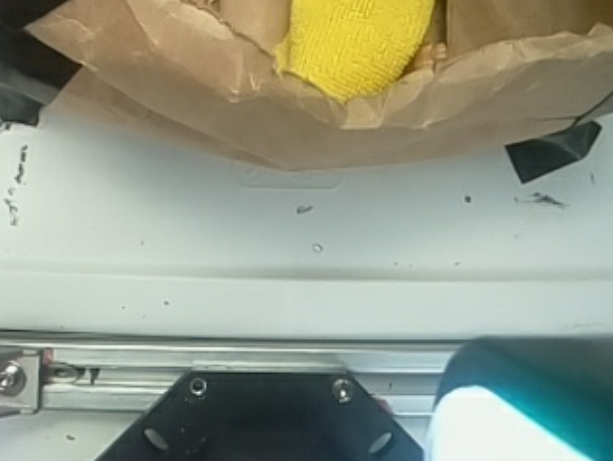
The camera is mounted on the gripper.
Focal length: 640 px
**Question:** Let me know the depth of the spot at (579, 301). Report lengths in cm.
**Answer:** 31.0

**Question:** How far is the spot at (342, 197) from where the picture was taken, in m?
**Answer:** 0.290

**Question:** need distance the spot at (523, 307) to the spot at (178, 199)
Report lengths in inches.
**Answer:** 6.3

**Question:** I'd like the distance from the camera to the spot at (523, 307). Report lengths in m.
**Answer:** 0.305

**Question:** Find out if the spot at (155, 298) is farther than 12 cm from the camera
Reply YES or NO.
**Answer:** YES

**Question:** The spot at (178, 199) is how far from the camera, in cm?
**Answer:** 27.6

